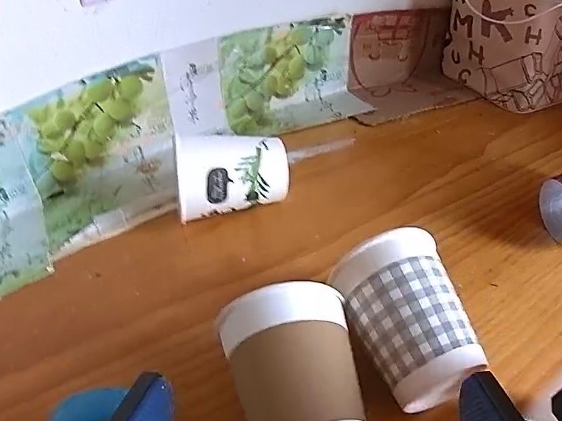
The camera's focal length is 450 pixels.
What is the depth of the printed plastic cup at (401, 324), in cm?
23.8
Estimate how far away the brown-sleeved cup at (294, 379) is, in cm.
21.2
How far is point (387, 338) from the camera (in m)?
0.226
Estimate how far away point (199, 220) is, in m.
0.361
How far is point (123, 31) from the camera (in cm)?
33.6
